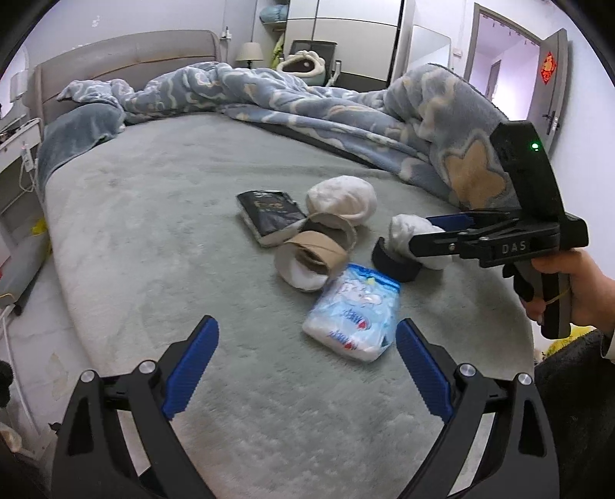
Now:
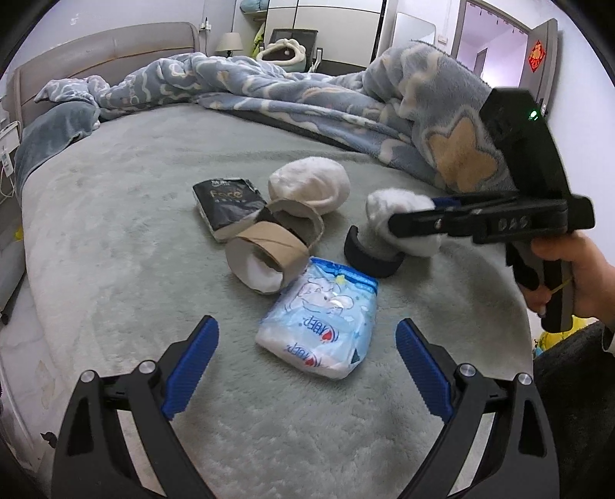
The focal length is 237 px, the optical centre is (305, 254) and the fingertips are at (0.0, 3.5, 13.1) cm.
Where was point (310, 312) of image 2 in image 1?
[349, 305]
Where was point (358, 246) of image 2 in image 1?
[386, 253]
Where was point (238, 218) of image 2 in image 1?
[281, 227]
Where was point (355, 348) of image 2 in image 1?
[384, 335]
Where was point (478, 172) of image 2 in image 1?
[488, 191]
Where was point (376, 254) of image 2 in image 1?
[400, 260]
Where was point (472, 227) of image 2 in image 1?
[480, 251]
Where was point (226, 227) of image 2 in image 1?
[272, 234]
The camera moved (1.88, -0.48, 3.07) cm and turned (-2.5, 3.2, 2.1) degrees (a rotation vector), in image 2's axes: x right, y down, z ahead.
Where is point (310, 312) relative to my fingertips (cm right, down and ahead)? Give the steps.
Same point in image 1: (349, 305)
Lens distortion: small
Corrected for the turn = (349, 305) rotated by (2.5, -3.2, -2.1) degrees = (337, 292)
Parallax in x = 337 - 310 = 27 px
Pixels from centre = 337 - 305 = 32 px
Depth = (focal length * move right - pixels from centre * move ahead) / parallax = (237 * 1.88 - 32 * 3.07) / 27 = (445.56 - 98.24) / 27 = 347.32 / 27 = 12.9 cm
Right of the camera = (x - centre x) * depth / focal length = (310 - 305) * 12.9 / 237 = 0.3 cm
Down from the camera = (y - centre y) * depth / focal length = (312 - 254) * 12.9 / 237 = 3.2 cm
From the fingertips = (right, down, depth) - fingertips = (0.3, 3.2, 12.9) - (0.0, 3.5, 13.1) = (0.3, -0.3, -0.2) cm
Between the fingers? yes
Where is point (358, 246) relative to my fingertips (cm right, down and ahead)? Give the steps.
Same point in image 1: (386, 253)
Lens distortion: too large to triangulate
Depth by eye: about 17.3 cm
Right of the camera = (x - centre x) * depth / focal length = (358 - 305) * 17.3 / 237 = 3.9 cm
Down from the camera = (y - centre y) * depth / focal length = (246 - 254) * 17.3 / 237 = -0.6 cm
From the fingertips = (right, down, depth) - fingertips = (3.9, -0.6, 17.3) - (0.0, 3.5, 13.1) = (3.9, -4.1, 4.2) cm
Between the fingers? no
